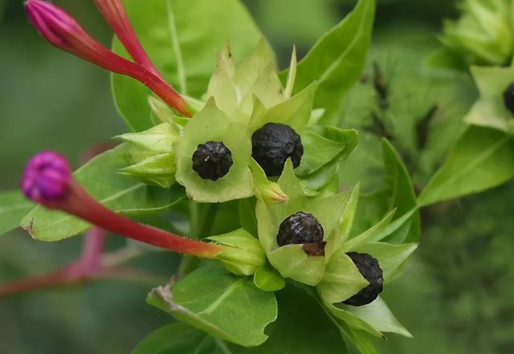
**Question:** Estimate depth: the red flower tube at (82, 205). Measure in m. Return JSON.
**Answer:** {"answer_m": 0.172}

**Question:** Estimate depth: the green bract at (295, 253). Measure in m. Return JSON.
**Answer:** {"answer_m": 0.192}

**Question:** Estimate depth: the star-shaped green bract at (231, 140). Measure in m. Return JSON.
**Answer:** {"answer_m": 0.198}

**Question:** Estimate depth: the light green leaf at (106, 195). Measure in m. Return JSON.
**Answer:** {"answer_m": 0.211}

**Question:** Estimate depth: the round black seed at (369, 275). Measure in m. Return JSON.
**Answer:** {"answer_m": 0.197}

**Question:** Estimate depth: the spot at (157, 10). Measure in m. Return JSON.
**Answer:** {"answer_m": 0.238}

